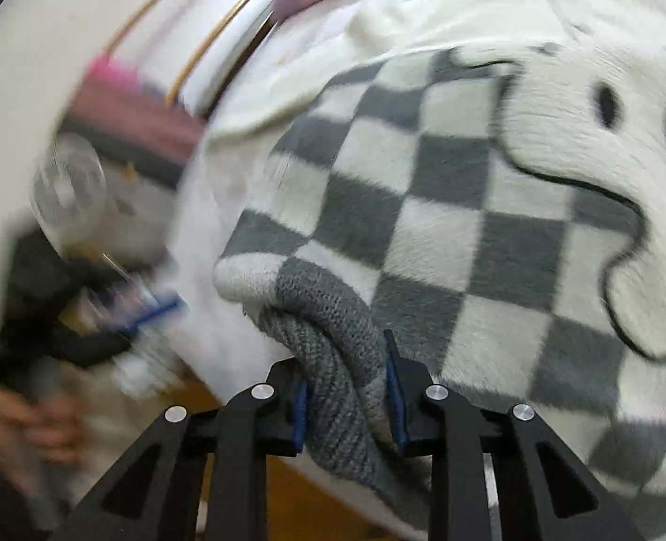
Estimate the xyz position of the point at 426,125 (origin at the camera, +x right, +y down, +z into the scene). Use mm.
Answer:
(61, -95, 165)

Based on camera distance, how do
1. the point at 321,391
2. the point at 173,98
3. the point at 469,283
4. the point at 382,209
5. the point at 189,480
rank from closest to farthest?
the point at 189,480 → the point at 321,391 → the point at 469,283 → the point at 382,209 → the point at 173,98

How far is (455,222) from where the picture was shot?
14.3 centimetres

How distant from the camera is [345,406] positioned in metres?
0.095

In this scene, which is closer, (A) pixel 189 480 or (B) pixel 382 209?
(A) pixel 189 480

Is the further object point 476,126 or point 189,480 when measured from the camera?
point 476,126

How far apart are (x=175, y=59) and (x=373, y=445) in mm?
2104

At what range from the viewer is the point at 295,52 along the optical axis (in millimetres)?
446

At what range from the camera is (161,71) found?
4.082 ft

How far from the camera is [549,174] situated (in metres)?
0.113

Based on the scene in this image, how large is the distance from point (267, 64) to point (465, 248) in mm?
638

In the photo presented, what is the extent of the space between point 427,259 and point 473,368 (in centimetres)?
6.1

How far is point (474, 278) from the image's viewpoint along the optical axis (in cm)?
13.1

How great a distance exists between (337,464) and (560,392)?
3.89 inches

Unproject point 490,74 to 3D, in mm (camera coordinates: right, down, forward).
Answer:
(104, -132, 138)

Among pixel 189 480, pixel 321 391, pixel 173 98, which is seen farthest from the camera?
pixel 173 98

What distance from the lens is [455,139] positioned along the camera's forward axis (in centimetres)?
15.2

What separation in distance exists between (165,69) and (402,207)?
1974 mm

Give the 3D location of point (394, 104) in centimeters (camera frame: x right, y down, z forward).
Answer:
(4.4, -12.1, 18.3)

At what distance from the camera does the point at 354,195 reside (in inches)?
7.13

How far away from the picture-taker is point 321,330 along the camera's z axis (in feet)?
0.348

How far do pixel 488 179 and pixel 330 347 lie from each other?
122 mm

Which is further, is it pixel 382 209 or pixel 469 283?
pixel 382 209
